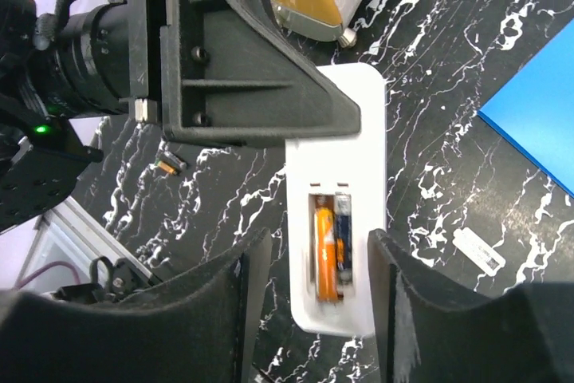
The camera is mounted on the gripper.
how far in front of the tool tip is the remote at (336, 161), along the approach
a: 32 millimetres
b: 18 millimetres
a
Sideways move to line up with the remote at (336, 161), please. Give it in mm.
9 millimetres right
